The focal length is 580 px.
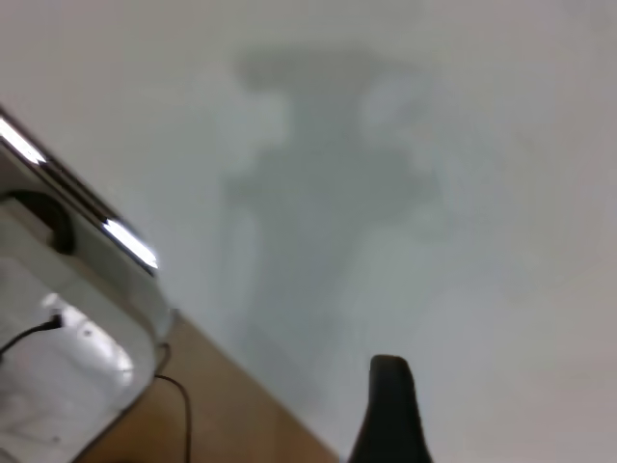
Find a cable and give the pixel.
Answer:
[52, 323]

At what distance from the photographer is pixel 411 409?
4.01 inches

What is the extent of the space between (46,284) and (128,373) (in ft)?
0.313

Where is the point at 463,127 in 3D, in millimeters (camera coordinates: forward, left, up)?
(464, -126, 86)

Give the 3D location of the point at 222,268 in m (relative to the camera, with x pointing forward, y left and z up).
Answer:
(0.470, 0.065, -0.026)

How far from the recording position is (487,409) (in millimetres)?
523

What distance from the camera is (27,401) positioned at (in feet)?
1.577

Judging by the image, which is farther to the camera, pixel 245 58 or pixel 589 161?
pixel 589 161

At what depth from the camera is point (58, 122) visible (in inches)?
17.01

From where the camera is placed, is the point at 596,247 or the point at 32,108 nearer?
the point at 32,108

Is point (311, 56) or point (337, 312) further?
point (337, 312)

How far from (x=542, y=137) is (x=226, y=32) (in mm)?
260

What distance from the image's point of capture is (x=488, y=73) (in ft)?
1.498

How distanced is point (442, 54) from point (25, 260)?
35.2 centimetres

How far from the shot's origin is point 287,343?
1.610 feet

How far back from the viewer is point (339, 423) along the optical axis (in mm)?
511

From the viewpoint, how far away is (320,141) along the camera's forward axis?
1.492ft

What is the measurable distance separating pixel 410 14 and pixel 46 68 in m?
0.267
